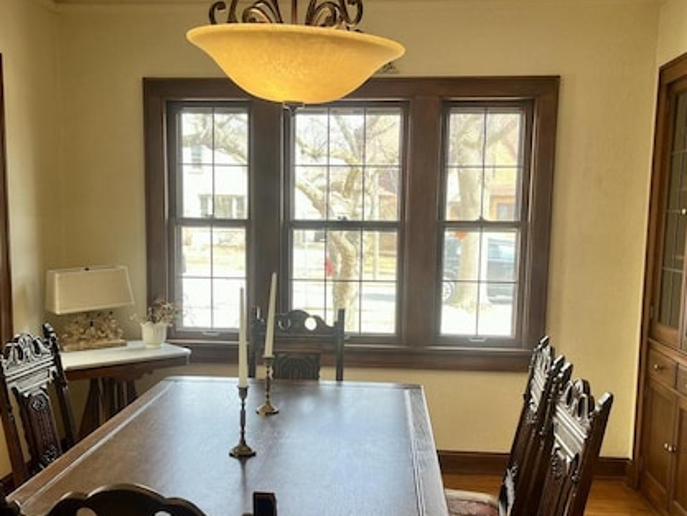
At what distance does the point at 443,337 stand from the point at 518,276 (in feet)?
1.75

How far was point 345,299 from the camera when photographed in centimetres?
432

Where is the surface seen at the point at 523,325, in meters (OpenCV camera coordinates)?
(0.99, 0.38, 4.19)

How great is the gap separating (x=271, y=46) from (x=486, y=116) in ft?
7.99

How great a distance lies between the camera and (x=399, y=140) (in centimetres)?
422

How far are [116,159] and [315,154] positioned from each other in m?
1.12

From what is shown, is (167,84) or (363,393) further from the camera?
(167,84)

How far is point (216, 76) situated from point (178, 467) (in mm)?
2688

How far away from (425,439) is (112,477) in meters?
0.95

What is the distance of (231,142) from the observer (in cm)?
428

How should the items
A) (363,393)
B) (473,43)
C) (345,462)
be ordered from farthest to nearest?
(473,43) → (363,393) → (345,462)

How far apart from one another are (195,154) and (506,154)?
1740mm

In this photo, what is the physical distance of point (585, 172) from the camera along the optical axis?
13.4 ft

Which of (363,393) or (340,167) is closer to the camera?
(363,393)

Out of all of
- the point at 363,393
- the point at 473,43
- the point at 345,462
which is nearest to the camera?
the point at 345,462

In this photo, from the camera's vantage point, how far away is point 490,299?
14.0ft

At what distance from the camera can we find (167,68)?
4195 mm

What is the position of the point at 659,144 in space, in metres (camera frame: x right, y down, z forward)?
(1.60, -0.57, 3.92)

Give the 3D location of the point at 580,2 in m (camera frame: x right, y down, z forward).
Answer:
(1.22, -1.31, 4.02)

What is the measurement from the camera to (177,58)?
13.7ft

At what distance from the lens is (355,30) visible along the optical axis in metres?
2.25

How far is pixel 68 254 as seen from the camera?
4293 mm

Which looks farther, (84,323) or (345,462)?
(84,323)
